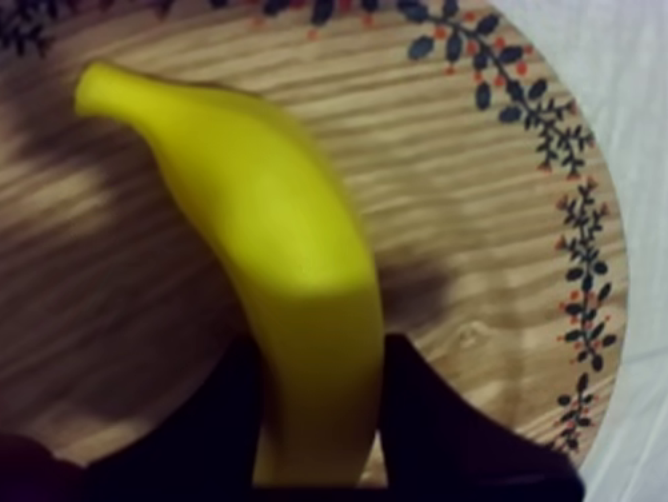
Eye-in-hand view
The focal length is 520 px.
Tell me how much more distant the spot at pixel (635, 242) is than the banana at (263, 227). 83mm
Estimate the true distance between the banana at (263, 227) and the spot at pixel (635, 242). 166mm
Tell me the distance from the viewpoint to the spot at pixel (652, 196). 189mm
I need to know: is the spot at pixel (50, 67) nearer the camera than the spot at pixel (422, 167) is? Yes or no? yes
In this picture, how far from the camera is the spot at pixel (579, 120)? 152mm
